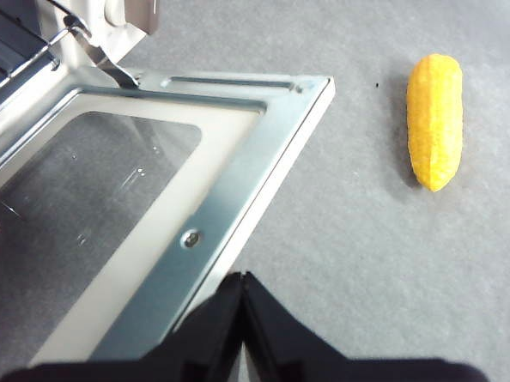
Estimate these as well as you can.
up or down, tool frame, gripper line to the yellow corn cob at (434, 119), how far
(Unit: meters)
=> Up: 0.024 m.
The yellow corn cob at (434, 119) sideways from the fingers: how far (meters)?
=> Right: 0.159 m.
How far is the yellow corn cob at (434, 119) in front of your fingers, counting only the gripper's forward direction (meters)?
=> Approximately 0.227 m.
